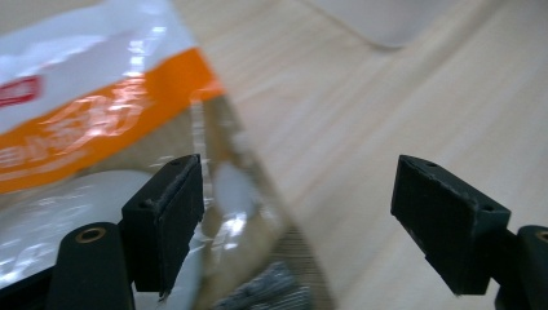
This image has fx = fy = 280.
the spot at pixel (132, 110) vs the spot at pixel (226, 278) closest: spot at pixel (226, 278)
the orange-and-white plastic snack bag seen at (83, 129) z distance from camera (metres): 0.14
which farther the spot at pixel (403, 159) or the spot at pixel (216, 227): spot at pixel (216, 227)
